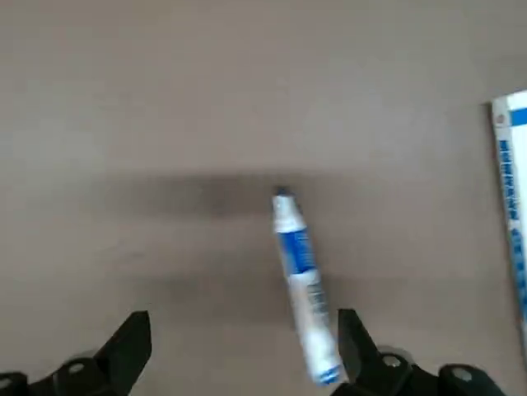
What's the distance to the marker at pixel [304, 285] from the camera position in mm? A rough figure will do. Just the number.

214

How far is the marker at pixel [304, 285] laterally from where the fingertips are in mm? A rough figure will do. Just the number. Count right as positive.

35

